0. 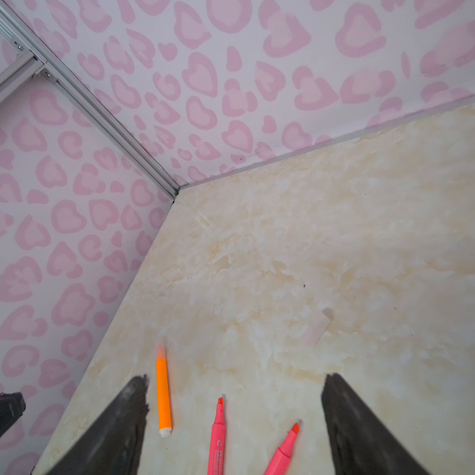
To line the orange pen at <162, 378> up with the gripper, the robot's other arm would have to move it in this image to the right.
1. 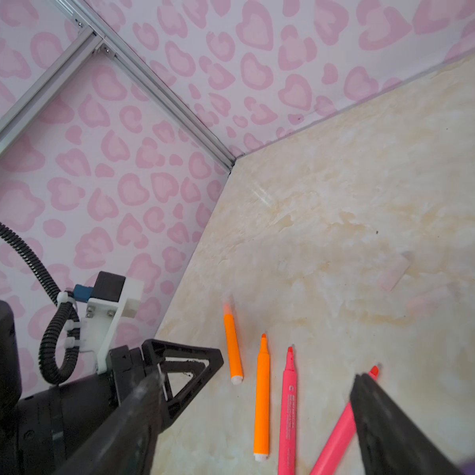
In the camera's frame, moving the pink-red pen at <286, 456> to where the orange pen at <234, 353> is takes 2 in to the left, 2 in up and 4 in forward.
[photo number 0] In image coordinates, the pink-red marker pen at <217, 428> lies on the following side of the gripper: left.
